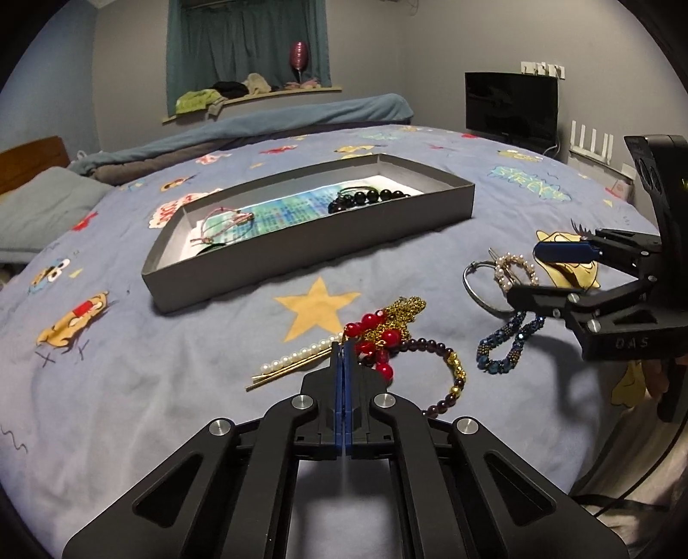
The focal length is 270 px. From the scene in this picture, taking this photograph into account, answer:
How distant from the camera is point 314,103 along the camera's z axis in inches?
79.38

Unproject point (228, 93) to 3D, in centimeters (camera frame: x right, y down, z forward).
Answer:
(-101.0, -166.5, 171.4)

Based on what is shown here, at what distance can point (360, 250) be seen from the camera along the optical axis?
20.5cm

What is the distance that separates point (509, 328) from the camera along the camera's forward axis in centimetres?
14.7

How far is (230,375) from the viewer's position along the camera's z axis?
5.00 inches

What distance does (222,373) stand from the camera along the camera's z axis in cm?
12.7

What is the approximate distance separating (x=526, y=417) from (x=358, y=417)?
0.317 feet

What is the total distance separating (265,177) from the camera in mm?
321

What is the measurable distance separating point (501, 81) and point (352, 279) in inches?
70.81

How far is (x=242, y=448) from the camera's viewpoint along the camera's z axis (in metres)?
0.06

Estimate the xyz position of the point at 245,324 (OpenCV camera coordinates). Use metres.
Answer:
(-0.060, 0.025, 0.153)

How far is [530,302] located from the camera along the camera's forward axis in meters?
0.13

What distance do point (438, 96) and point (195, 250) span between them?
2.36 meters

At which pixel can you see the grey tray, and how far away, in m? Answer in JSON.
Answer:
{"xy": [310, 254], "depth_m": 0.190}

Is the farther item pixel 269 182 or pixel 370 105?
pixel 370 105

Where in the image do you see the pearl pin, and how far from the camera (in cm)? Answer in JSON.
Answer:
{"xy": [296, 357], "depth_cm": 13.7}

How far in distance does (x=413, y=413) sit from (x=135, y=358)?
0.17m

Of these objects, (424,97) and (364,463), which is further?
(424,97)

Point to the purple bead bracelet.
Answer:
(447,370)

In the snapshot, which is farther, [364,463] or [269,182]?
[269,182]
